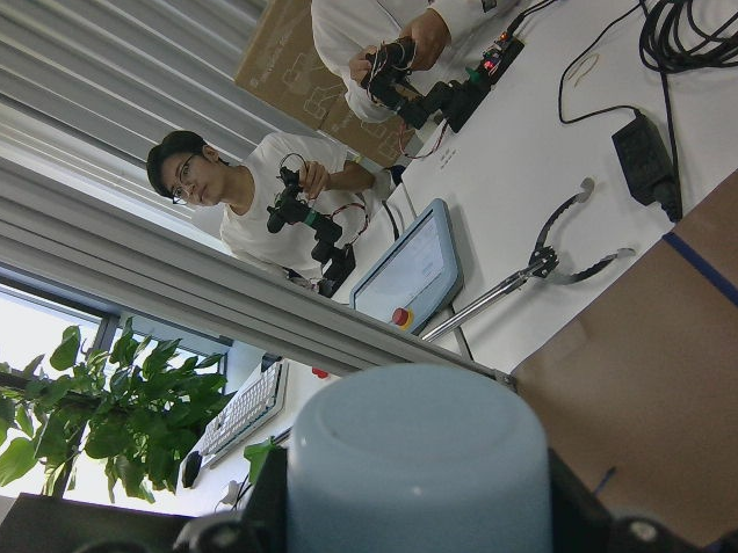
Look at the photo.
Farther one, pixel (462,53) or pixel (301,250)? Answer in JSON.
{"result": "pixel (301,250)"}
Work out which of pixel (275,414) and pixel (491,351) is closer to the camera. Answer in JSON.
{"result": "pixel (491,351)"}
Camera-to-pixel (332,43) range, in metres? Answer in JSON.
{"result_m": 1.43}
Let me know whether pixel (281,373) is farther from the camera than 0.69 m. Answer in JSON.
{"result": true}
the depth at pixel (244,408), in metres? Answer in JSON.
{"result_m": 1.39}
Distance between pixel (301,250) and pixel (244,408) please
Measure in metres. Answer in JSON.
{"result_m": 0.50}
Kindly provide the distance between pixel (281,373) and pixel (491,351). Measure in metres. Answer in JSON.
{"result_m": 0.68}
